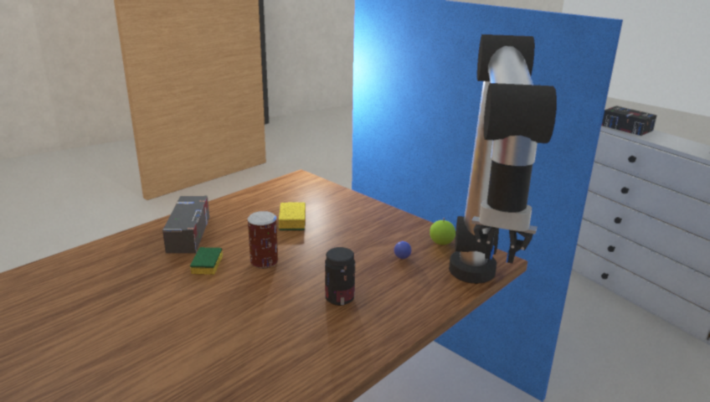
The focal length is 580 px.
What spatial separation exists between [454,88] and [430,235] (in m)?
0.505

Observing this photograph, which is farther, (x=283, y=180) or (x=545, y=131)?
(x=283, y=180)

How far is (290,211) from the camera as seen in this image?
157.0cm

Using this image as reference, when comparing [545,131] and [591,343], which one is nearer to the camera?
[545,131]

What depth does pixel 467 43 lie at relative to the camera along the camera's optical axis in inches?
65.18

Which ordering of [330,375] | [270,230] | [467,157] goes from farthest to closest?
[467,157], [270,230], [330,375]

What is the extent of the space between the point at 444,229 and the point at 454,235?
35 mm

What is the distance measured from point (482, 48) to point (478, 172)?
27.3 cm

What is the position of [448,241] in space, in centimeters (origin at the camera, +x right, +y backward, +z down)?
(23.5, -146.3, 10.2)

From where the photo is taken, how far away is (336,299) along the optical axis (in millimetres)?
1226

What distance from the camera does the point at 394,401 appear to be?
1.842m

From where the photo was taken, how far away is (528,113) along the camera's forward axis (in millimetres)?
805

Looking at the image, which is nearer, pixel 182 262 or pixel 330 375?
pixel 330 375

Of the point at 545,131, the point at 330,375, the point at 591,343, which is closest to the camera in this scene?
the point at 545,131

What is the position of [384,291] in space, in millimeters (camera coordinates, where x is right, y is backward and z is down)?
(66, -1290, 202)

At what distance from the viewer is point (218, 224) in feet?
5.135

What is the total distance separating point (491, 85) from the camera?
0.825 meters

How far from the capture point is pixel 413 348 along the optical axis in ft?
3.707

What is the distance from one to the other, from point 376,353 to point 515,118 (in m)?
0.531

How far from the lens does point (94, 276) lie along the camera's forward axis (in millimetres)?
1323

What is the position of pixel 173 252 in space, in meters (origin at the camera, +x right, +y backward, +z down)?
(-0.444, -1.422, 0.126)

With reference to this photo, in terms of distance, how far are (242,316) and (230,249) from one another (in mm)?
289

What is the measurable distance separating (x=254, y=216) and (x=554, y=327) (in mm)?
979
